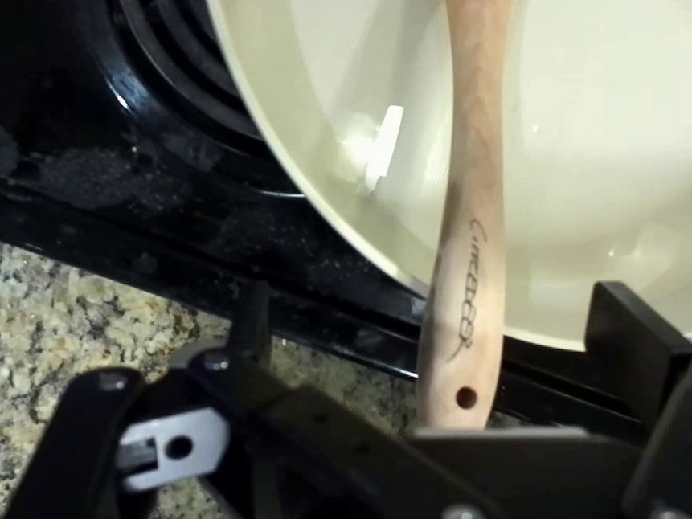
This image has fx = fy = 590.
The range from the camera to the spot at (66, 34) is 21.9 cm.
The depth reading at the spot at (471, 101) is 18.9 cm.
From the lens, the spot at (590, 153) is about 26.1 cm away.
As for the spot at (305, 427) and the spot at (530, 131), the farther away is the spot at (530, 131).
